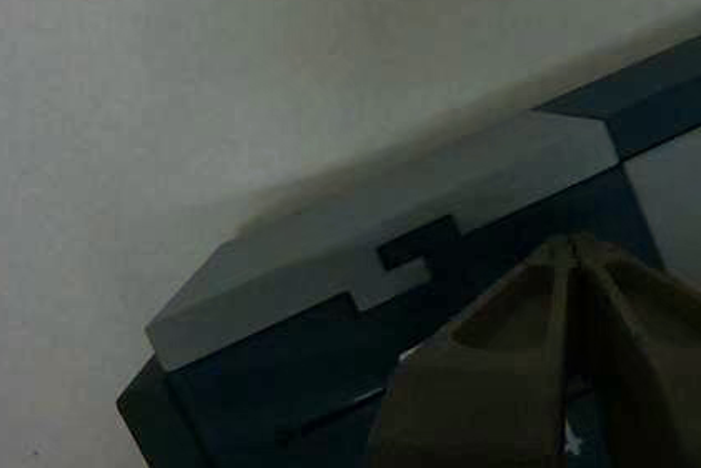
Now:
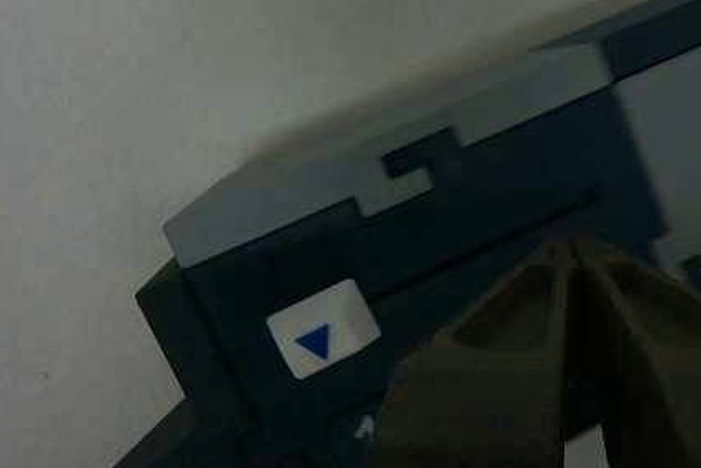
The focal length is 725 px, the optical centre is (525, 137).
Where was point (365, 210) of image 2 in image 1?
[360, 304]
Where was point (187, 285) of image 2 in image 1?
[170, 390]
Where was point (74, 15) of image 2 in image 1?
[62, 80]
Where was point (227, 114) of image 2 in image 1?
[221, 178]
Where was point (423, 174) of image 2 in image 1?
[421, 265]
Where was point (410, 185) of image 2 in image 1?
[407, 277]
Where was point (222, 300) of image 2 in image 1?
[208, 405]
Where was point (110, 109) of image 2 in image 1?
[100, 175]
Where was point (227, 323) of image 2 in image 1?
[214, 429]
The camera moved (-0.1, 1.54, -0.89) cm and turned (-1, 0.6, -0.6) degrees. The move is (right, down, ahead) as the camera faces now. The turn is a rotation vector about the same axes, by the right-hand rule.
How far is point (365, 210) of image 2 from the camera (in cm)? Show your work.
In image 1: (360, 304)
Lens distortion: small
Corrected for the turn = (360, 304) rotated by (1, -0.6, 0.6) degrees = (351, 289)
Parallax in y = 289 - 210 = 79 px
Pixels from centre = 289 - 137 = 152 px
Depth = (focal length × move down - pixels from centre × move ahead) / parallax = (725 × 1.54 - 152 × (-0.89)) / 79 = (1116.5 - (-135.28)) / 79 = 1251.78 / 79 = 15.8 cm
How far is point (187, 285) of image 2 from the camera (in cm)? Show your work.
In image 1: (170, 390)
Lens distortion: small
Corrected for the turn = (170, 390) rotated by (1, -0.6, 0.6) degrees = (160, 373)
Parallax in y = 373 - 285 = 88 px
Pixels from centre = 373 - 137 = 236 px
Depth = (focal length × move down - pixels from centre × move ahead) / parallax = (725 × 1.54 - 236 × (-0.89)) / 88 = (1116.5 - (-210.04)) / 88 = 1326.54 / 88 = 15.1 cm
